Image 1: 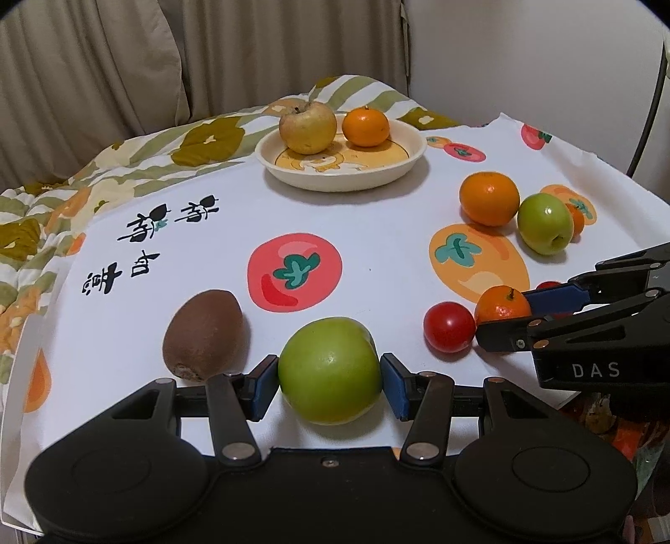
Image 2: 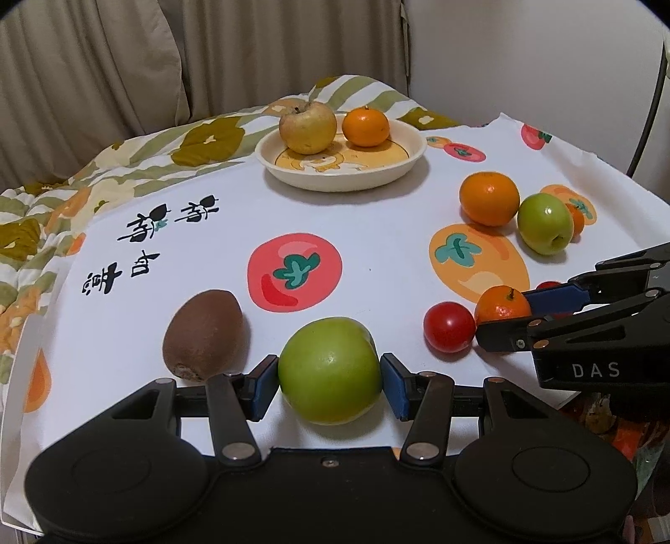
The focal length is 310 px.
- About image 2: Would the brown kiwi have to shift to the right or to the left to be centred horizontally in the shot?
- Right
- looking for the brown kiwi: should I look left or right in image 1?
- Left
